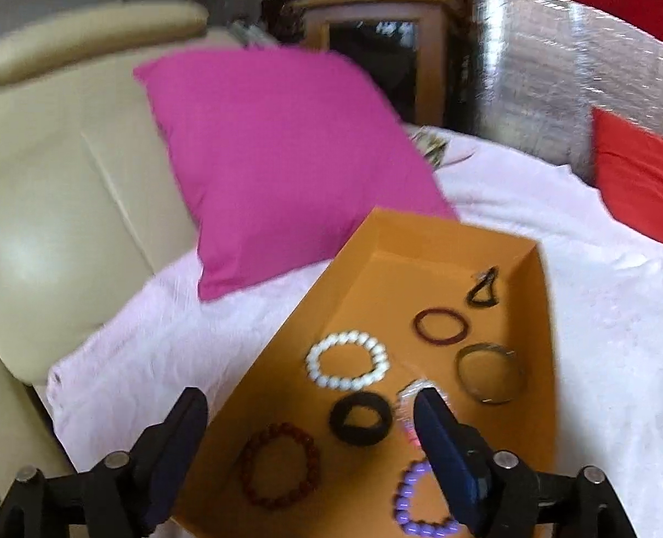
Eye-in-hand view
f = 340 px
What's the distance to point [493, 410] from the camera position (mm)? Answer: 224 millimetres
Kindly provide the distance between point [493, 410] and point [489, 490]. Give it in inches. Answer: 7.6 inches
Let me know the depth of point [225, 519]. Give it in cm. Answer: 16.5 centimetres
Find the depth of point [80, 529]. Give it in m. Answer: 0.153 metres
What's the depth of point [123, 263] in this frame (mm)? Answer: 341 millimetres
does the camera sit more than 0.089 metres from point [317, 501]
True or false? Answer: True
